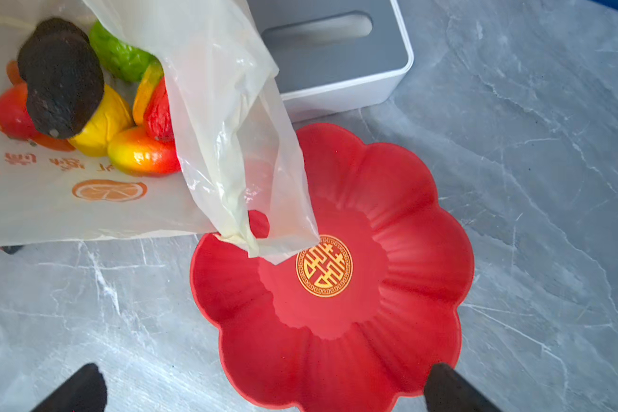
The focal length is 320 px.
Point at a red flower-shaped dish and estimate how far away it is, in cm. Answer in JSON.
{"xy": [338, 323], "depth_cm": 32.5}
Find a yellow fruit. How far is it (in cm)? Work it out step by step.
Position in the image: (111, 119)
Edges: (86, 154), (123, 99)
Apparent span = √((123 − 86)² + (154 − 99)²) = 66 px
True span ≈ 5.8 cm
Depth = focal length × true span ÷ apparent span = 320 × 5.8 ÷ 66 = 28.1 cm
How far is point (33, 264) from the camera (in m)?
0.336
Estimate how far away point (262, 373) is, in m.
0.283
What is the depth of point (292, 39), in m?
0.326
